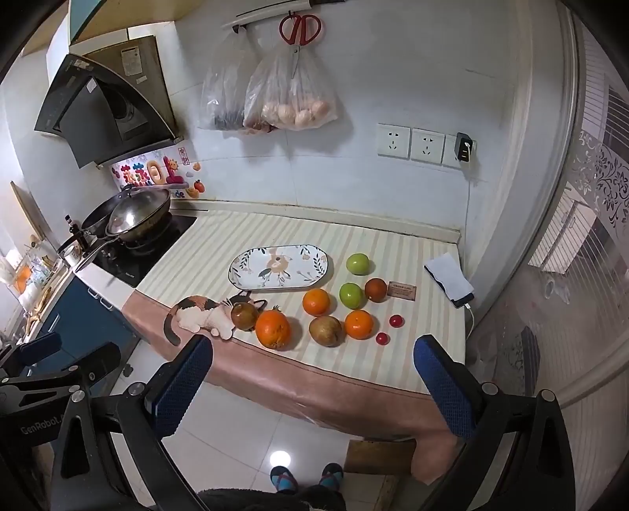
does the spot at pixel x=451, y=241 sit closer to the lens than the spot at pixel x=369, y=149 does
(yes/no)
No.
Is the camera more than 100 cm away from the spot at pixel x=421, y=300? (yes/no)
No.
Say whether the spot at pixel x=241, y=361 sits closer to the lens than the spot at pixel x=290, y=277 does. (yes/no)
Yes.
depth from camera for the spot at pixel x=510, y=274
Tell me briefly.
The spot at pixel x=510, y=274 sits about 49.5 cm away.
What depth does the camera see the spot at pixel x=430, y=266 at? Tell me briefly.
The depth is 61.4 cm.
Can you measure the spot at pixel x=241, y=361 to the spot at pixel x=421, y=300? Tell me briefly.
I'd say 45.0 cm.
